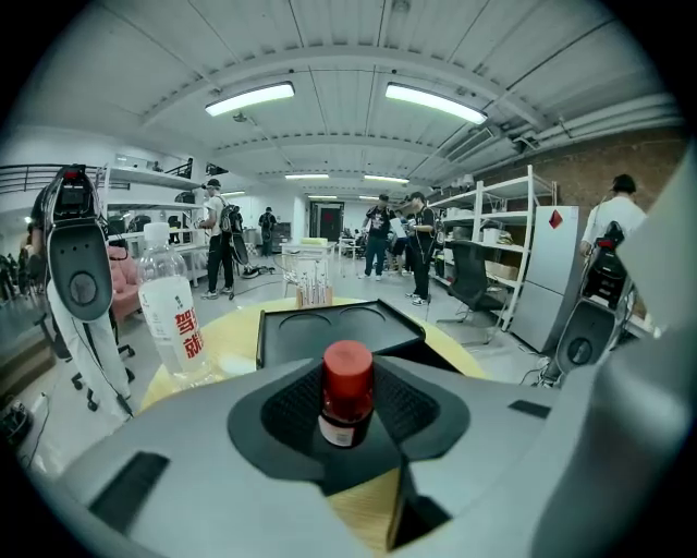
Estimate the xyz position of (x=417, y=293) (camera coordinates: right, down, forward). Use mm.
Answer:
(1128, 247, 2538)

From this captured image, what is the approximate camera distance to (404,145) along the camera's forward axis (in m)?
2.59

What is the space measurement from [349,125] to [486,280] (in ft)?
10.27

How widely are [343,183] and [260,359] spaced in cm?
532.9

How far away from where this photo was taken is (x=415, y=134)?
2266 millimetres

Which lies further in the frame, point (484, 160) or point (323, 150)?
point (323, 150)

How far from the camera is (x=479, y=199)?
6.589ft

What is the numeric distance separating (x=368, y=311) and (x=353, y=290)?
8.181 feet

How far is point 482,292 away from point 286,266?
2.02 meters

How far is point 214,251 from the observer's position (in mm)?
1837

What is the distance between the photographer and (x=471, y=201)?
8.273ft

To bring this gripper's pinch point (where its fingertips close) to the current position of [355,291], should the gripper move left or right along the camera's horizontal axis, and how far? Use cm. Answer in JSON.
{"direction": "right", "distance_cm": 12.0}

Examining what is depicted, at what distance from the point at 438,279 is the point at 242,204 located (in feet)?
20.17

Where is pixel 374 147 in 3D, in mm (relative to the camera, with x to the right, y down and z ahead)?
(515, -2589, 2725)

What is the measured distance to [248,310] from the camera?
1.312 feet

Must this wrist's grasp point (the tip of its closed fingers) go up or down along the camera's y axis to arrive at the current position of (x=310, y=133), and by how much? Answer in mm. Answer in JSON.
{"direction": "up", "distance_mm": 2856}

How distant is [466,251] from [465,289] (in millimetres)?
408

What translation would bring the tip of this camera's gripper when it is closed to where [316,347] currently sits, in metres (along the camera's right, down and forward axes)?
(-0.050, 0.037, 0.096)

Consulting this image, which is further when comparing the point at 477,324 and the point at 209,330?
the point at 477,324

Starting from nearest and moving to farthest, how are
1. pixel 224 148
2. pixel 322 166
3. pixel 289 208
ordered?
pixel 224 148, pixel 322 166, pixel 289 208

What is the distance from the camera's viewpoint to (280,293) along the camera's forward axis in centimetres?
243.4

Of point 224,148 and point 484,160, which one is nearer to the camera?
point 484,160

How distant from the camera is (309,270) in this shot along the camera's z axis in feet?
1.47

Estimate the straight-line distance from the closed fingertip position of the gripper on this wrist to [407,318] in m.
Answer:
0.19

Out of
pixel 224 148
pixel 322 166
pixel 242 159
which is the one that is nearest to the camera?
pixel 224 148

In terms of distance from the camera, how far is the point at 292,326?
242mm

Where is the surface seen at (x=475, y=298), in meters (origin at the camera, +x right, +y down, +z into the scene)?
(1.127, 0.174, 1.239)
